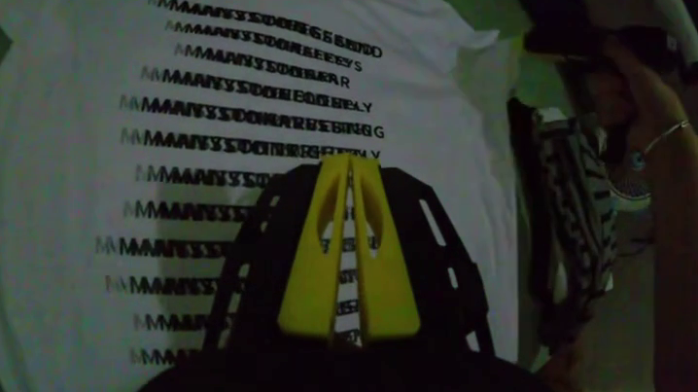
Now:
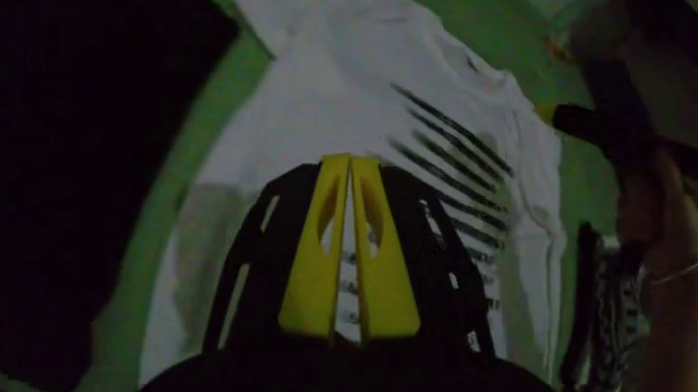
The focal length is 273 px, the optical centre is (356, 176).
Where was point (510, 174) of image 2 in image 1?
[372, 53]
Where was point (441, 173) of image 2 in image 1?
[236, 81]
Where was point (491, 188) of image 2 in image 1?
[337, 80]
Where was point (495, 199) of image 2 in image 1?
[347, 93]
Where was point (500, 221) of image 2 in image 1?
[362, 120]
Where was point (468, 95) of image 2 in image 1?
out of view
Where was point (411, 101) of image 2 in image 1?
[182, 9]
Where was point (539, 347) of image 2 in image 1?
[481, 273]
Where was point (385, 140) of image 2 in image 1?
[138, 69]
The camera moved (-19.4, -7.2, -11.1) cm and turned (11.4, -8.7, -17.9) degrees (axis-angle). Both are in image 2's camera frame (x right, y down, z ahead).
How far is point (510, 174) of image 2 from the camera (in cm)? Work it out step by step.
Same point in image 1: (372, 53)
Lens distortion: too large to triangulate
Depth: about 51.7 cm
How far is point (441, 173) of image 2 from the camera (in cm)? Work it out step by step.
Same point in image 1: (236, 81)
Lens distortion: too large to triangulate
Depth: about 42.0 cm
